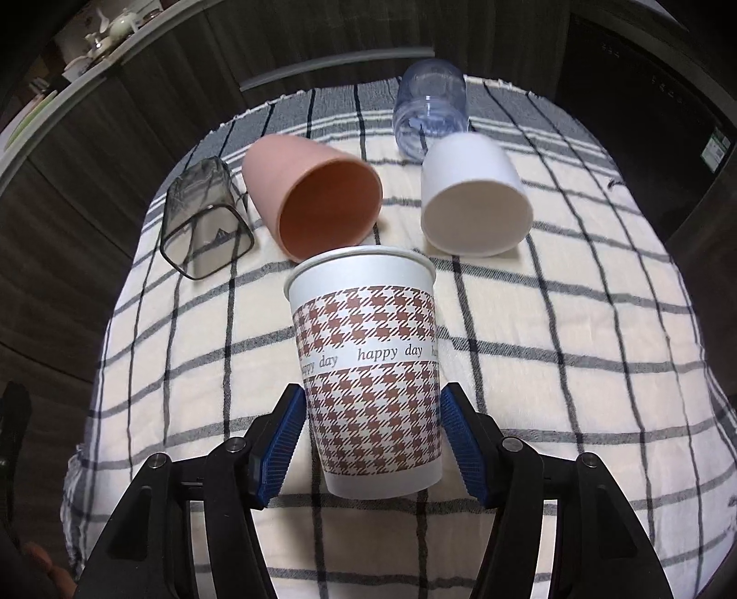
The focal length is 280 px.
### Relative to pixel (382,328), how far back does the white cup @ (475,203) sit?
About 39 millimeters

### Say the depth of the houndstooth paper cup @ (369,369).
About 96 millimeters

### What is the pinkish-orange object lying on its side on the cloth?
It is a cup.

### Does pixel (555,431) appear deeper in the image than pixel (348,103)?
No

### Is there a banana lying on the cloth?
No, there isn't.

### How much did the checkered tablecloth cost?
The photo can't show what the cloth cost.

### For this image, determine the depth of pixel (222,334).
About 180 millimeters

